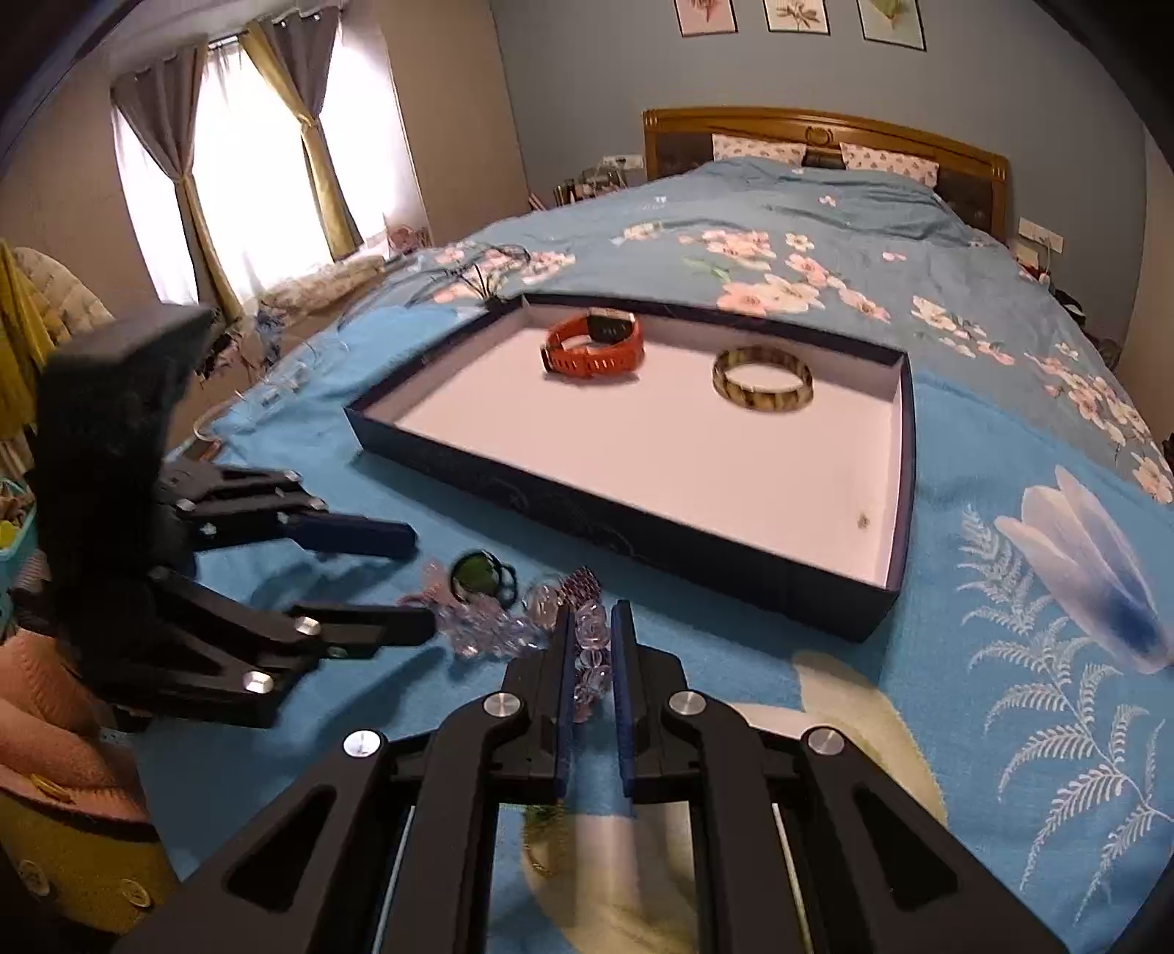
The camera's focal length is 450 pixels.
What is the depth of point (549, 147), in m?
2.106
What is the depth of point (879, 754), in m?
0.105
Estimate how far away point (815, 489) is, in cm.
18.8
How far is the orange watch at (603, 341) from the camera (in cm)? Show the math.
Physical size ~ 6.6 cm
Opposite edges: (541, 348), (643, 338)
Apparent size = sqrt((643 - 541)**2 + (348 - 338)**2) = 102 px
Depth = focal length * physical size / apparent size = 450 * 6.6 / 102 = 29.1 cm
